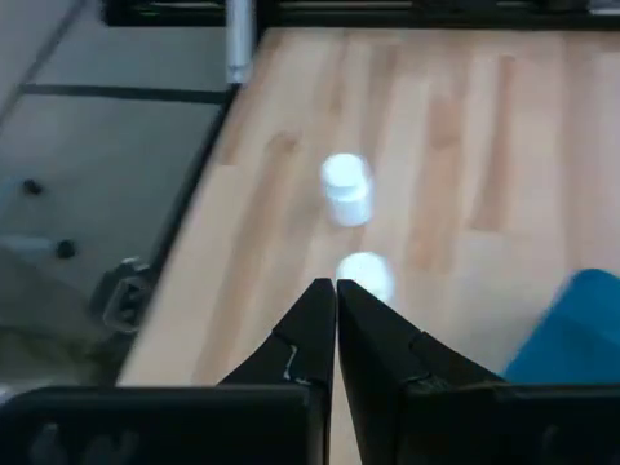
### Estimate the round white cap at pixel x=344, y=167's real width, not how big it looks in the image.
around 39 mm

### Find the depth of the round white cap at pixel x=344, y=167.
around 366 mm

